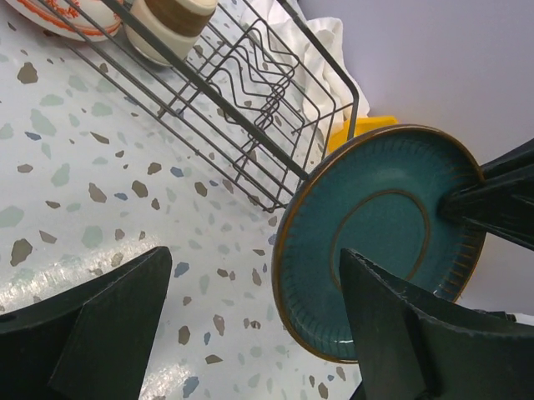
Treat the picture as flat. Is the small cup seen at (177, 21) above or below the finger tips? above
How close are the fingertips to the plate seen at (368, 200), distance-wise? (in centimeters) 7.2 centimetres
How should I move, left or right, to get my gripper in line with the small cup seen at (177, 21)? left
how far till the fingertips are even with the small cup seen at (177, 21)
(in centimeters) 27.1 centimetres
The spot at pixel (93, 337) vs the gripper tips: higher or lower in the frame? lower
